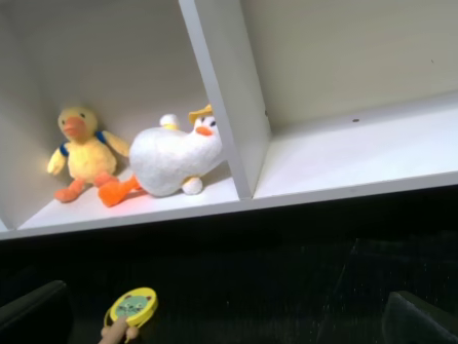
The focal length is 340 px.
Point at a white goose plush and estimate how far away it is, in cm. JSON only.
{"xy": [174, 155], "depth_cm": 35.1}
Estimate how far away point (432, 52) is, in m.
0.41
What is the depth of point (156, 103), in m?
0.48
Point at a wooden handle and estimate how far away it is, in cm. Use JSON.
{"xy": [112, 339], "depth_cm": 31.3}
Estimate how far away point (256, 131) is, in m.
0.39
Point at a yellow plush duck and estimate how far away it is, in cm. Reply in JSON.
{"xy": [86, 154], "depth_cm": 45.9}
